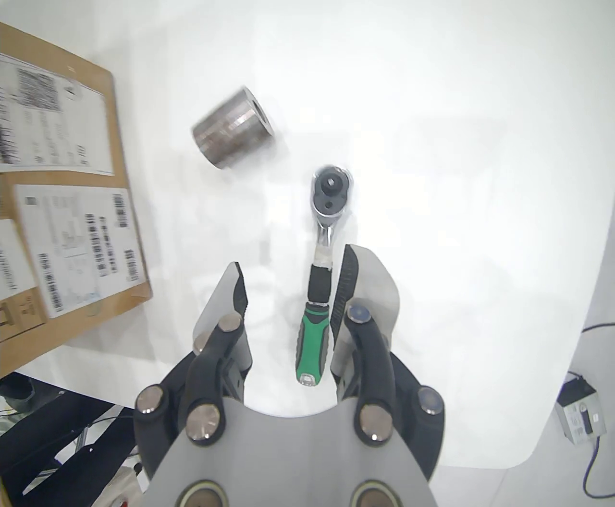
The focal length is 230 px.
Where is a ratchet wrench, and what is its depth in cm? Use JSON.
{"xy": [321, 269], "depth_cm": 20.4}
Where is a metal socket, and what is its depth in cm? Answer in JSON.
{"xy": [234, 127], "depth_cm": 16.4}
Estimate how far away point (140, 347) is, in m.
0.294
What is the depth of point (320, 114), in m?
0.180
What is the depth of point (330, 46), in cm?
16.5
